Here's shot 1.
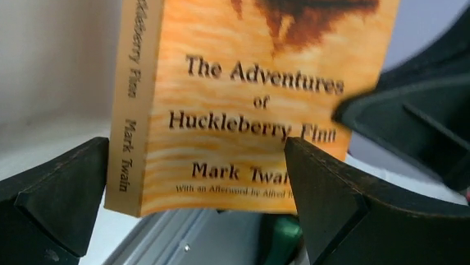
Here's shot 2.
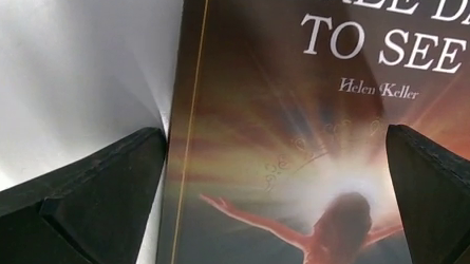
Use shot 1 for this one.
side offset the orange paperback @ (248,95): 2 cm to the right
